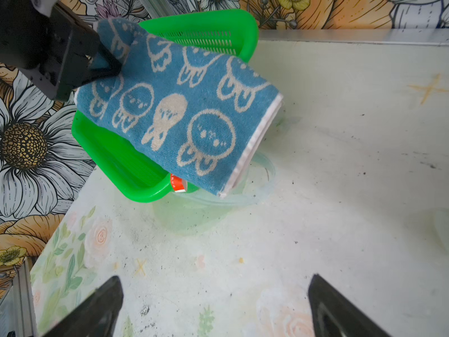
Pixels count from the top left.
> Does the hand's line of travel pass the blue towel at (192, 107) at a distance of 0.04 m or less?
no
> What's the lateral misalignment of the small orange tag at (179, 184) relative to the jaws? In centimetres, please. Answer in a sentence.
The horizontal offset in the image from the tool tip to the small orange tag at (179, 184) is 3.8 cm to the left.
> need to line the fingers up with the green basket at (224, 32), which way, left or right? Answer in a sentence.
Relative to the end effector, the green basket at (224, 32) falls on the right.
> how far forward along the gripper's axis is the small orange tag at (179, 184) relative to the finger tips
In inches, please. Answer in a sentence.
The small orange tag at (179, 184) lies ahead of the gripper tips, along the gripper axis, by 5.0 in.
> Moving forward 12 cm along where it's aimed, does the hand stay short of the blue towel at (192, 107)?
yes
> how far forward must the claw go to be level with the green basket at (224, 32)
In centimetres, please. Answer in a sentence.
Looking down the gripper's axis, the fingertips are behind the green basket at (224, 32) by 26.7 cm.
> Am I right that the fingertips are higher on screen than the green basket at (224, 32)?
No.
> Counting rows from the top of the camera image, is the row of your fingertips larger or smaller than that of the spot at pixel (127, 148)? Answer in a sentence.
The row number is larger for the fingertips.
